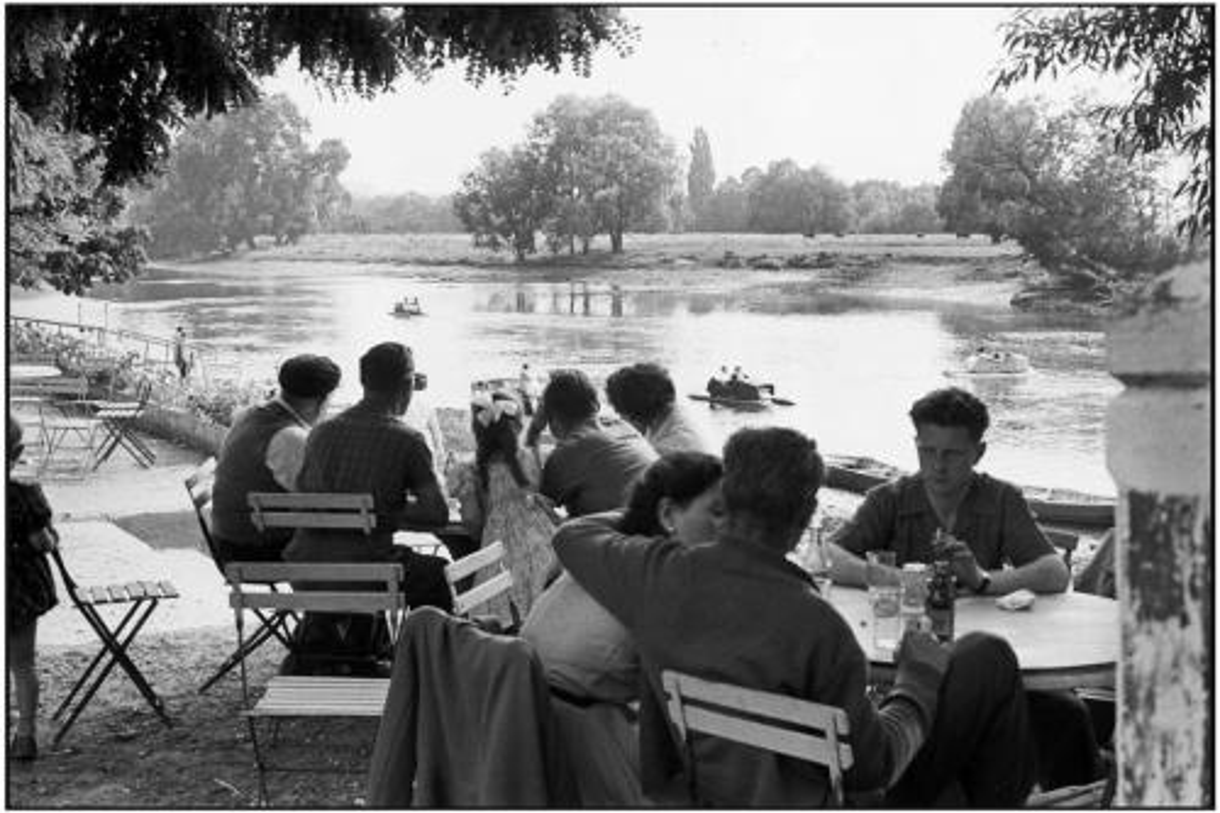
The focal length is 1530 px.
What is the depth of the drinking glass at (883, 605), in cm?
325.6
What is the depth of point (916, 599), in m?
3.209
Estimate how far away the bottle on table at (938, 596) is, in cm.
320.5
